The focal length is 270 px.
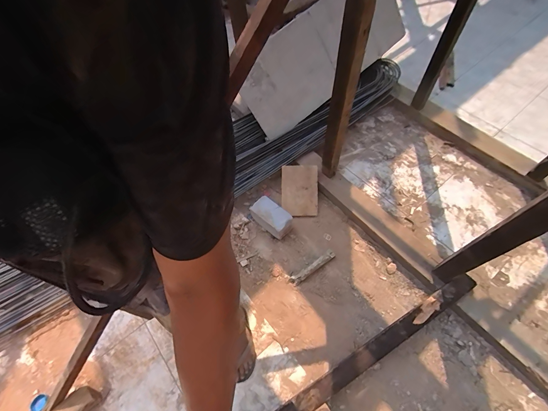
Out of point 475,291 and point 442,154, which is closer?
point 475,291

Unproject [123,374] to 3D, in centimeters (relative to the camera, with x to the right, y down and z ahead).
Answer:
(-57.9, 65.5, 104.6)

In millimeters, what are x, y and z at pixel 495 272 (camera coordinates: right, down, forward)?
(901, 270, 1098)

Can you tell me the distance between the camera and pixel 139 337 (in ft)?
3.627

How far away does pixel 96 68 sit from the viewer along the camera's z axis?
12.9 cm

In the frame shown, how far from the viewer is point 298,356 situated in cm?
102.2

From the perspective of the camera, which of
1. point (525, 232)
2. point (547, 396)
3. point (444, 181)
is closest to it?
point (525, 232)

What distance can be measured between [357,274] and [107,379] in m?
1.073

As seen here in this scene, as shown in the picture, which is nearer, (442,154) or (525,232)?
(525,232)

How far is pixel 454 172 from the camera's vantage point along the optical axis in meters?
1.363

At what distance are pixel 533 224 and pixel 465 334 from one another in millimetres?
563

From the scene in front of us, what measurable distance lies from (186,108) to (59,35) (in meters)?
0.059

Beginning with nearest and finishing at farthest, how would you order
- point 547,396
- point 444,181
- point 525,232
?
point 525,232, point 547,396, point 444,181

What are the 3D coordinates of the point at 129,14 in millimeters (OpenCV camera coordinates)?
(-62, -83, 117)

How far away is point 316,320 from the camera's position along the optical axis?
108.0cm

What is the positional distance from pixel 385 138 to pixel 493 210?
601 millimetres

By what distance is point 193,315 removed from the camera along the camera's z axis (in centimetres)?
27.7

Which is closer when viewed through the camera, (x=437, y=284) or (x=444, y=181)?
(x=437, y=284)

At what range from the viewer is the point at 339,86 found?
0.884m

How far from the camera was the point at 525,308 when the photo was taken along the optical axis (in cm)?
103.0

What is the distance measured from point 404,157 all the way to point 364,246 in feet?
1.812

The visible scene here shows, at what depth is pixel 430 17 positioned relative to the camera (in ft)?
5.318

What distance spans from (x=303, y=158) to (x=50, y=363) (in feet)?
4.643
